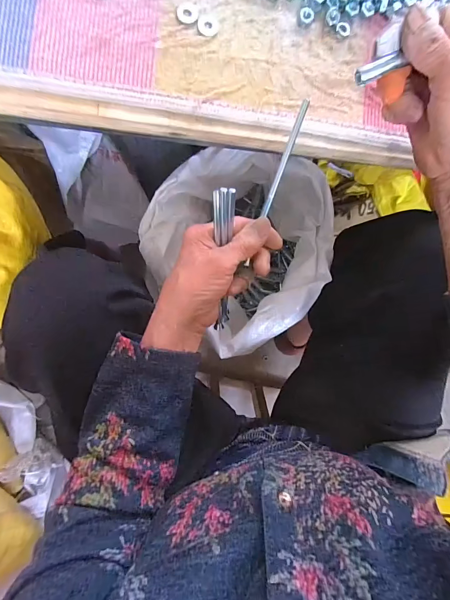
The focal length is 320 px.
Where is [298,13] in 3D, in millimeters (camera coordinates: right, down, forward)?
(70, -272, 300)

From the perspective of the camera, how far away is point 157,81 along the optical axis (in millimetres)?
282

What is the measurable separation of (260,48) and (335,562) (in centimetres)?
40.4

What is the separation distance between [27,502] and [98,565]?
28.6 centimetres

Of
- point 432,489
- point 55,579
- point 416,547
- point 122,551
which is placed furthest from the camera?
point 432,489

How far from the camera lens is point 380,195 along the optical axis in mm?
642

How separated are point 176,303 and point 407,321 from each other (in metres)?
0.306

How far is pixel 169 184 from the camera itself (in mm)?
384

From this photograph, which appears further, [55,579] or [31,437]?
[31,437]

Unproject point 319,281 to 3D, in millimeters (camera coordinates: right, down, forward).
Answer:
(131, -25, 438)

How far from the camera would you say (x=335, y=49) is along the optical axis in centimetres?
30.5

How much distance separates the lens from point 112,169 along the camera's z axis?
52.3 centimetres

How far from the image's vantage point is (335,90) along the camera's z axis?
0.303 metres

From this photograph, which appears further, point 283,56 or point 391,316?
point 391,316

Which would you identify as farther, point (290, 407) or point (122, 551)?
point (290, 407)

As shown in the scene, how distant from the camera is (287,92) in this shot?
296mm

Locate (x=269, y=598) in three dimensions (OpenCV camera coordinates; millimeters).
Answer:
(22, 149, 158)

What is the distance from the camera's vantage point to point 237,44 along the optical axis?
0.962ft

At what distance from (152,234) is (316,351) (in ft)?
0.959

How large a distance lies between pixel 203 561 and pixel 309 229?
395 millimetres

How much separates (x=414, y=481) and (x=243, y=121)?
0.413 m

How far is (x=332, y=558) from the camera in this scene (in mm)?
187

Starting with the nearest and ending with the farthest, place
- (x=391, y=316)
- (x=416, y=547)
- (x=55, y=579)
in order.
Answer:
1. (x=416, y=547)
2. (x=55, y=579)
3. (x=391, y=316)
